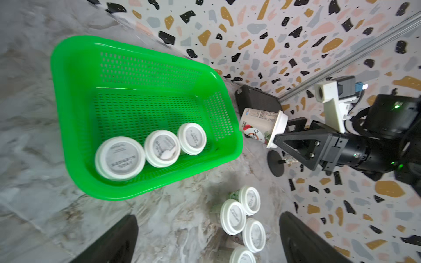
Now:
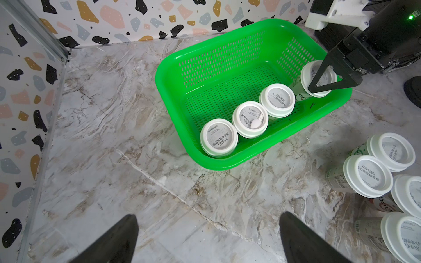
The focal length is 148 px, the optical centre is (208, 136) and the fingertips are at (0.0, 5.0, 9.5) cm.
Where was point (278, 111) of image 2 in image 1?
[190, 149]
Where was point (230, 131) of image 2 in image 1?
[137, 155]
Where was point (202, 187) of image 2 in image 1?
[80, 210]
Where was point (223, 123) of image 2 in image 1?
[132, 145]
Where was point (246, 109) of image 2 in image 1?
[162, 136]
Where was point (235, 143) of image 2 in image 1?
[138, 171]
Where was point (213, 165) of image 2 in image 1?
[101, 193]
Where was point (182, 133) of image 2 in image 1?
[69, 138]
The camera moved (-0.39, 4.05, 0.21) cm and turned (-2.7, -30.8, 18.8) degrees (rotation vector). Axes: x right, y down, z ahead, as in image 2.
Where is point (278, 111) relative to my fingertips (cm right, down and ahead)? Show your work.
In image 1: (190, 149)
Lens distortion: small, but non-square pixels can throw off triangulation
Depth: about 29.3 cm
Right of the camera: about 14.0 cm
Down from the camera: about -4.7 cm
From the fingertips = (right, down, depth) - fingertips = (14.0, -4.7, 29.3) - (0.0, 5.0, 9.5) = (14.0, -9.7, 19.8) cm
Between the fingers? no
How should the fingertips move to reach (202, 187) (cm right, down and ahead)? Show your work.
In image 1: (80, 210)
Lens distortion: small
Corrected for the turn = (80, 210) rotated by (2.7, 30.8, -18.8) degrees = (203, 205)
Shift in y = 205 - 187 = 18 px
Pixels from centre = 205 - 136 = 69 px
Depth = (focal length * move down - pixels from centre * move ahead) / shift = (148 * 4.05 - 69 * 0.21) / 18 = (599.4 - 14.49) / 18 = 584.91 / 18 = 32.5 cm
Right of the camera: about -1.1 cm
Down from the camera: about 10.3 cm
From the fingertips = (right, down, depth) - fingertips = (-1.1, 10.3, 32.5) - (0.0, 5.0, 9.5) = (-1.1, 5.3, 23.0) cm
Between the fingers? no
